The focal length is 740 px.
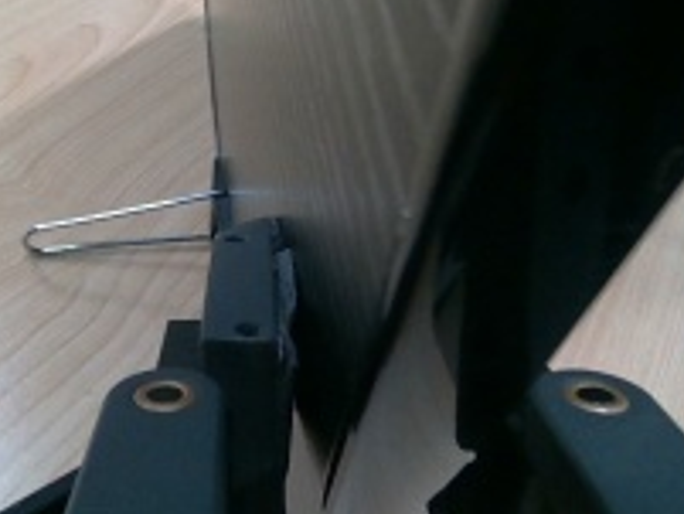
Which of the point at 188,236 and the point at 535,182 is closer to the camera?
the point at 535,182

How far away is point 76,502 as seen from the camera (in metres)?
0.058

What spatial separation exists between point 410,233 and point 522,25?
1.8 centimetres

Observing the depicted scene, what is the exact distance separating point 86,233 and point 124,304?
33mm

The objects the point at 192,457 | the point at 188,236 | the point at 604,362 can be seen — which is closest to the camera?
the point at 192,457

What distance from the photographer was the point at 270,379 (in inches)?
3.26

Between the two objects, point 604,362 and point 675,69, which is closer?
point 675,69

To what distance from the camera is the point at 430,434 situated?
7.0 cm

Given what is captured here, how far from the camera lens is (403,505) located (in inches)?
3.25

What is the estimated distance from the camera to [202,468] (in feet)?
0.209

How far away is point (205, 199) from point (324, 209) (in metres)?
0.222

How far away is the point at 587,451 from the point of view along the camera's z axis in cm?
7.0

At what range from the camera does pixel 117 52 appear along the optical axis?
32.9cm

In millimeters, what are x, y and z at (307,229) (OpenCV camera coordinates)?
(-5, -3, 94)

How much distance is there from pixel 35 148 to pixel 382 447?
24.7 centimetres

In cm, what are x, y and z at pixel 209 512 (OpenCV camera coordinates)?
(-1.1, 2.1, 5.9)

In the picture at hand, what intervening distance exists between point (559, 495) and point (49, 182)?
0.247m

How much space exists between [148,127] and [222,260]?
22.8cm

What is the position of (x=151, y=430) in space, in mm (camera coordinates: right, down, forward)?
(-18, 17, 68)

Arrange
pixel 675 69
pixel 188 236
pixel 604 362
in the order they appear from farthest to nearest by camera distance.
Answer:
pixel 604 362, pixel 188 236, pixel 675 69

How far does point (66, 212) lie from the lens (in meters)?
0.267

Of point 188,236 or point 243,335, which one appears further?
point 188,236

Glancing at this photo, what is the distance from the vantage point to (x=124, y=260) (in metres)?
0.266
